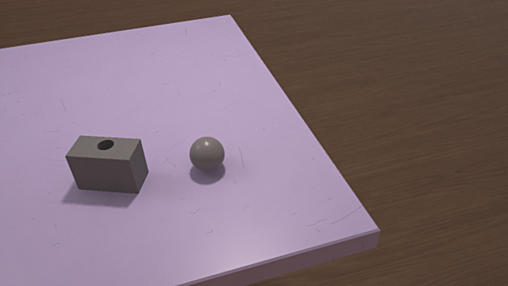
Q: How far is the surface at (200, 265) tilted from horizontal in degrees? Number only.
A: 0
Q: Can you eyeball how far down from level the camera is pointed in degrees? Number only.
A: 39
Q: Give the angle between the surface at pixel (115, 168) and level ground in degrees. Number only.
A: 90
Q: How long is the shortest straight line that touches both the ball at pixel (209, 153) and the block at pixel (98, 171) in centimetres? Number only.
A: 5
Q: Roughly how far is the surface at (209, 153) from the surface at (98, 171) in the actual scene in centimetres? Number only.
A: 12
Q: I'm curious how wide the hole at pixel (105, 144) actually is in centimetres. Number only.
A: 2
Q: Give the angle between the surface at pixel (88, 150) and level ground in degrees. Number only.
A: 0
